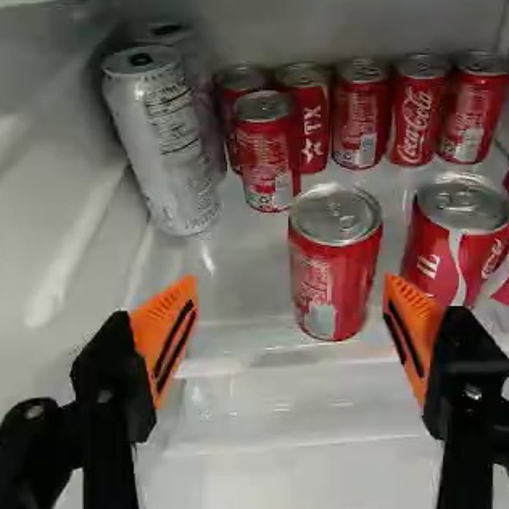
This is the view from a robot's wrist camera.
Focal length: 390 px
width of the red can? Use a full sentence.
The red can measures 5.2cm across.
